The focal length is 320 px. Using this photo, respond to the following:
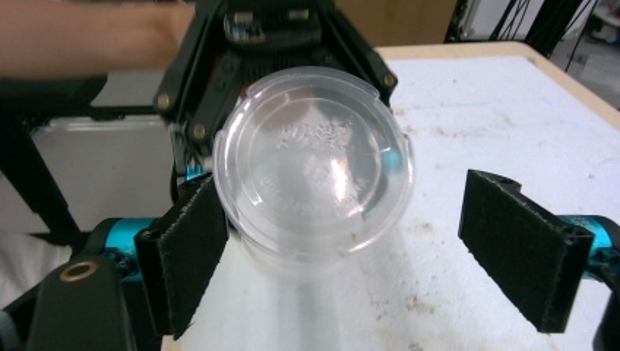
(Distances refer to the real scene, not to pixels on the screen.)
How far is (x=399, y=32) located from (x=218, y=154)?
196.3cm

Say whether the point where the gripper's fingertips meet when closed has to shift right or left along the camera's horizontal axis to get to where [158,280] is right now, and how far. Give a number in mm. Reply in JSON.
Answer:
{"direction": "left", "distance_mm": 41}

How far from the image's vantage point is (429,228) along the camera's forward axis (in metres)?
0.289

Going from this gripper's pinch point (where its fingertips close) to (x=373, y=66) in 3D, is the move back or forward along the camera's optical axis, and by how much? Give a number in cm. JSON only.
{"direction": "forward", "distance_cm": 5.1}

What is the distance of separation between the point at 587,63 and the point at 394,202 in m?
2.572

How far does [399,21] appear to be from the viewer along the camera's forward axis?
177.2cm

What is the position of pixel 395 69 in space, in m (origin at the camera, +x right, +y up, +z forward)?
(0.134, 0.165, 0.495)

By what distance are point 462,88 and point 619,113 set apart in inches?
9.32

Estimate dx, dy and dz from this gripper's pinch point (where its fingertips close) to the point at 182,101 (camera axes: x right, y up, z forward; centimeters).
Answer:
(-6.8, 4.0, 3.4)

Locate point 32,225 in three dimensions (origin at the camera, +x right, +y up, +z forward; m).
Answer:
(-0.927, -0.171, 1.057)

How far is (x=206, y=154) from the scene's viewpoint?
14.3 centimetres

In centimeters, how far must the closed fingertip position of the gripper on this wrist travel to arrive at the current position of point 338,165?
1.2

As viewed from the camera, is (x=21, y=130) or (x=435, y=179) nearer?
(x=435, y=179)

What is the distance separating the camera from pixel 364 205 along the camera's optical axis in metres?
0.115

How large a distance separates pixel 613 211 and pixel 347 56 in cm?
32.2

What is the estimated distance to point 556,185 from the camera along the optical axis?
32.8cm

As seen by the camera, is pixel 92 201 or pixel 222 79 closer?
pixel 222 79

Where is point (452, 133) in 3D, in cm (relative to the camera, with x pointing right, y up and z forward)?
(17.4, 5.0, 38.6)

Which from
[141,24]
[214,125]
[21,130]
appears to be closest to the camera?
[214,125]

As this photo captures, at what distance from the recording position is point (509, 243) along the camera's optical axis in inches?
3.20

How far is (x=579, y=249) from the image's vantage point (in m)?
0.065

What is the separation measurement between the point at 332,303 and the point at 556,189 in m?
0.264

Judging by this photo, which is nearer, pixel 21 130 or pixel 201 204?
pixel 201 204

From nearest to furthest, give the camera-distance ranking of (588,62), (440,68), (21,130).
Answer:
(21,130) < (440,68) < (588,62)

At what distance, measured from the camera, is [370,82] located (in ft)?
0.540

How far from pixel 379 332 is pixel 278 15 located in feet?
0.708

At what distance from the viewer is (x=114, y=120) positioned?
4.529 feet
